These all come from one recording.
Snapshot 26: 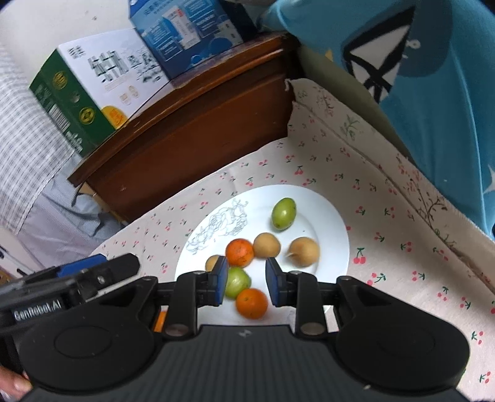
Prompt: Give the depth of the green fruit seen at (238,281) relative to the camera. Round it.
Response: About 21 centimeters.

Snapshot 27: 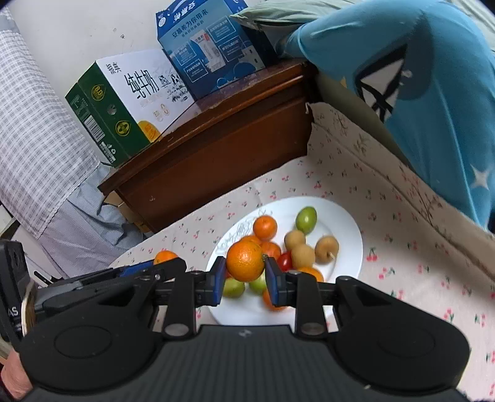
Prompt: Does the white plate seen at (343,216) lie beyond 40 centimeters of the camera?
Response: No

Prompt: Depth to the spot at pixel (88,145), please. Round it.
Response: Roughly 67 centimeters from the viewpoint.

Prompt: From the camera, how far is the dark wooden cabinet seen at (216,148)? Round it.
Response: 41 centimeters.

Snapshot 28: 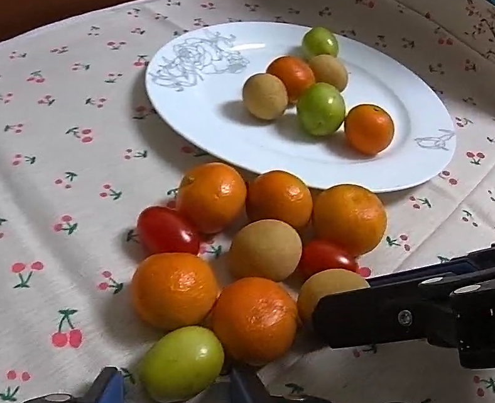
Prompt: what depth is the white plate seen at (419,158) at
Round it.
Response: 27 centimeters, roughly.

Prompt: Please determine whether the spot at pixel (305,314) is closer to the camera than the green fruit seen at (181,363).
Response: No

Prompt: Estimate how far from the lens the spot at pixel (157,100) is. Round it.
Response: Around 27 centimeters.

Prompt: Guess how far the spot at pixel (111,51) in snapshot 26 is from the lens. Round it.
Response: About 33 centimeters.

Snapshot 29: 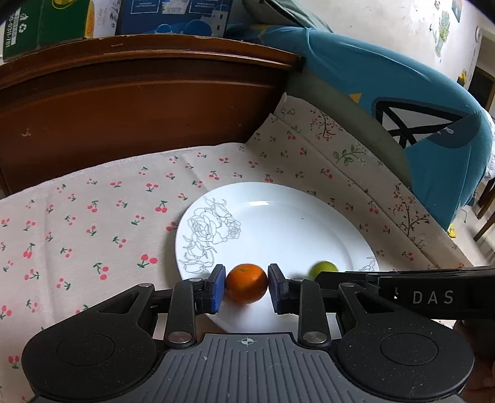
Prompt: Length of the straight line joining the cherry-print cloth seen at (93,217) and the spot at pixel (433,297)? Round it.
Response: Close to 27 centimeters.

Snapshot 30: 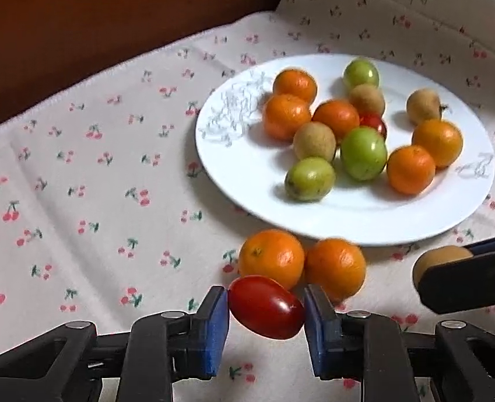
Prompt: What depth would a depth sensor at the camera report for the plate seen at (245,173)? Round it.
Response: That's 26 centimeters.

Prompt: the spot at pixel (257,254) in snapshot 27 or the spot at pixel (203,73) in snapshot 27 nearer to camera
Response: It's the spot at pixel (257,254) in snapshot 27.

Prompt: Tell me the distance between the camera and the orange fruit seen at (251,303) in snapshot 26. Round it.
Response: The camera is 19 centimeters from the orange fruit seen at (251,303) in snapshot 26.

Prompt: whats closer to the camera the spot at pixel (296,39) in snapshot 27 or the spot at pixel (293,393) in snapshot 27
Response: I'd say the spot at pixel (293,393) in snapshot 27.

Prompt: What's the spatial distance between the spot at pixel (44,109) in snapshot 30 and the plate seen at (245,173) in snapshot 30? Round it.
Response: Approximately 19 centimeters.

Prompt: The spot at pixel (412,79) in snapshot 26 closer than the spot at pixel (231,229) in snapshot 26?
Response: Yes

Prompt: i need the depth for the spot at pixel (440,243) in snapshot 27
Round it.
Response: It's roughly 16 centimeters from the lens.

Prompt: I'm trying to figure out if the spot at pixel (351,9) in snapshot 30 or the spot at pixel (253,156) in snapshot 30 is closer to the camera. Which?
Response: I'd say the spot at pixel (253,156) in snapshot 30.

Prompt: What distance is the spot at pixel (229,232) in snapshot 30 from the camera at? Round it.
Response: 25 centimeters from the camera.

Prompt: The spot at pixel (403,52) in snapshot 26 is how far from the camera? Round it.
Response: 9 centimeters or so.

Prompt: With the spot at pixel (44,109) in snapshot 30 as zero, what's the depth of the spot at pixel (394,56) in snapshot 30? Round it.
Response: Around 5 centimeters deeper.

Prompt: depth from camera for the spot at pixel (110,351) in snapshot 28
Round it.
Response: Somewhere near 17 centimeters.

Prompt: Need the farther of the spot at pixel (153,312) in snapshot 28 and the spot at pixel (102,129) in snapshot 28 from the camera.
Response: the spot at pixel (102,129) in snapshot 28

